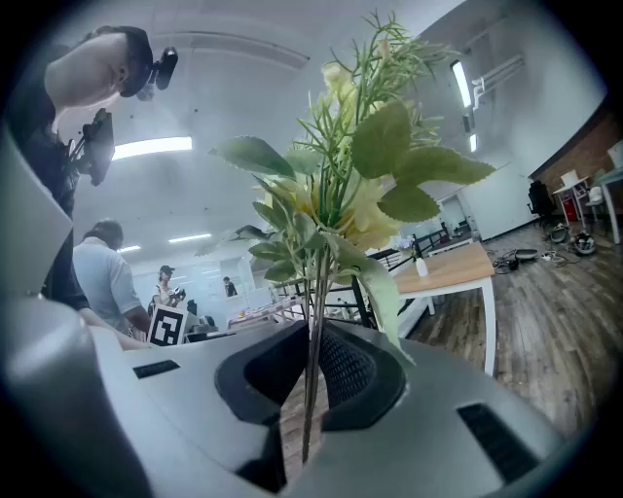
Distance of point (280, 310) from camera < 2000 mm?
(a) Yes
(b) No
a
